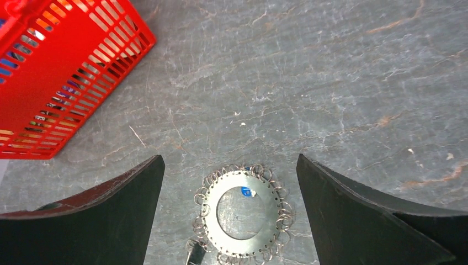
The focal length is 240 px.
[request] From the wrist camera view, is the basket seen at 75,42 on the gripper's left side? Answer in JSON.
[reply] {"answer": true}
[request] I need the distance between the fingertips and the silvery toothed wheel seen at 252,250. Report lengths in inches. Answer in JSON.
[reply] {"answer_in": 11.4}
[request] remaining TCP advance to the basket seen at 75,42, in inches? Answer in JSON.
[reply] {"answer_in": 12.0}
